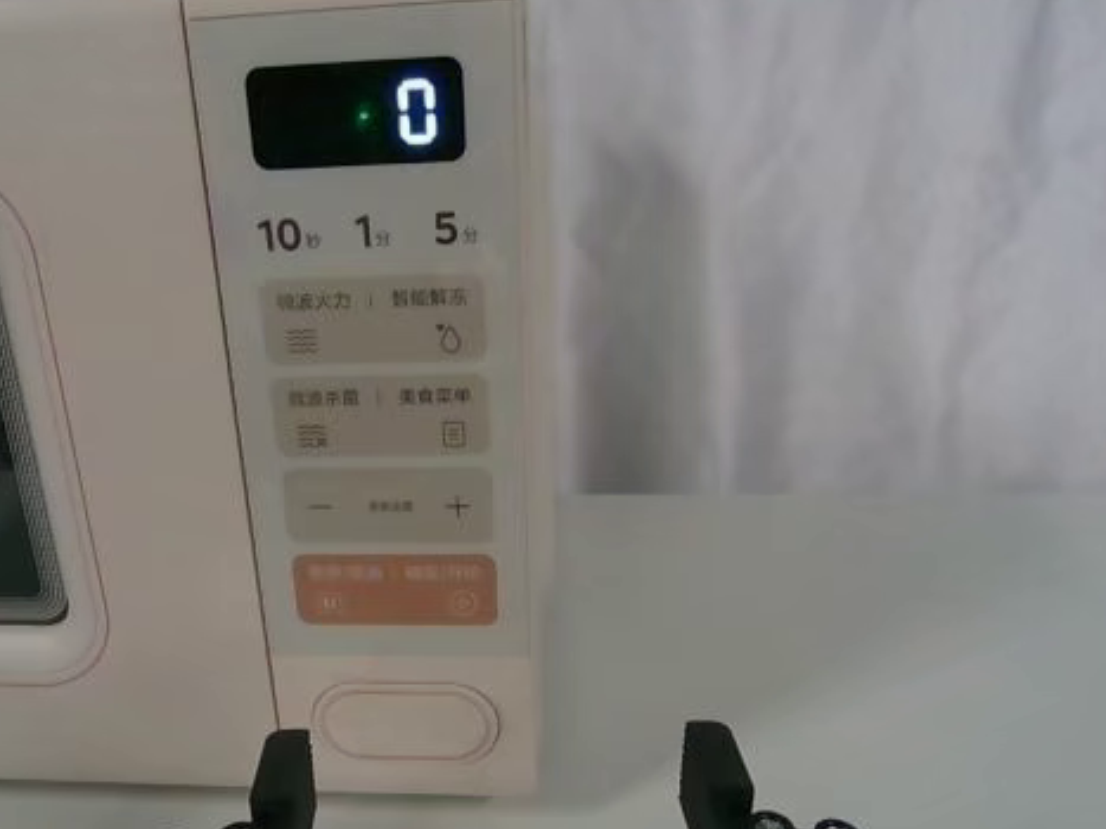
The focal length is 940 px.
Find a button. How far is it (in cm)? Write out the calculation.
Location: (368, 721)
Edge pixels: (316, 722), (498, 722)
Size in pixels = 498 − 316 = 182 px
Physical size ≈ 5.7 cm
Distance = focal length × physical size / size in pixels = 940 × 5.7 / 182 = 29.4 cm
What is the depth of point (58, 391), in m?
0.262
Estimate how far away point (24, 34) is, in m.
0.227
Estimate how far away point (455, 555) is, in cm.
26.4
